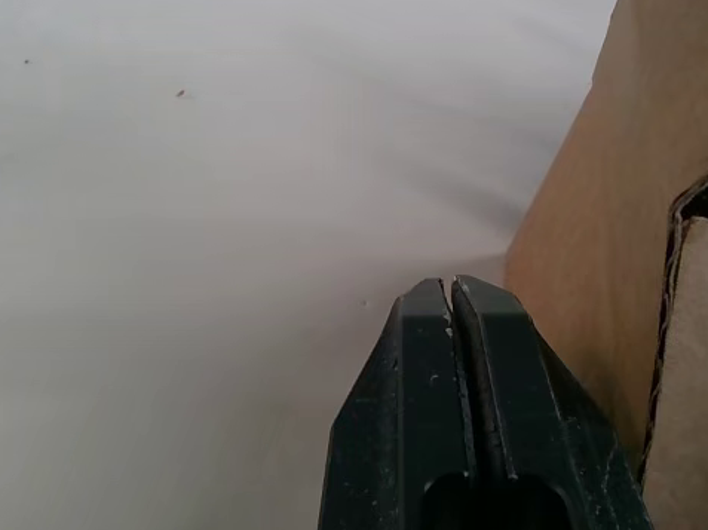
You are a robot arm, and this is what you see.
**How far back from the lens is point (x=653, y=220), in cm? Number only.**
6.4

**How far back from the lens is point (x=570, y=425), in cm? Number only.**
6.0

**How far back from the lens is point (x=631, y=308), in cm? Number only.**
6.8

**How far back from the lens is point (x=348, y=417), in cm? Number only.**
6.5

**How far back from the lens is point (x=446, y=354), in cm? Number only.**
6.8

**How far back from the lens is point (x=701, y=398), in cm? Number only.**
6.6

